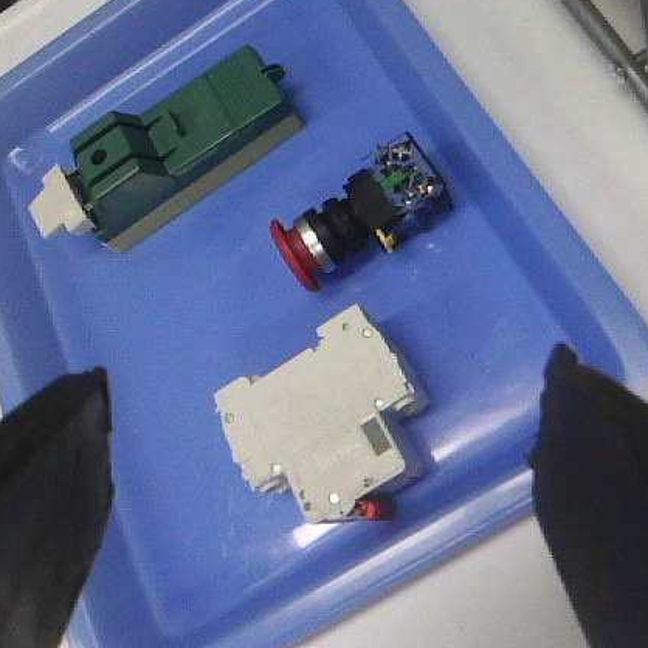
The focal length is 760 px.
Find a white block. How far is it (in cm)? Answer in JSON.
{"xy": [321, 413], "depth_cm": 29.7}
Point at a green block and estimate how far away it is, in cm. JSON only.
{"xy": [175, 140], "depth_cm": 37.5}
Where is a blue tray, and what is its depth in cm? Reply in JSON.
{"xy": [566, 278], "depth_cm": 29.2}
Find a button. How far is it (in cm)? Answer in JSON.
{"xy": [363, 208], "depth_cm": 32.3}
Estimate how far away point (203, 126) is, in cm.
37.2
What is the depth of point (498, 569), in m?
0.293
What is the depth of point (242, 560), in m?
0.327
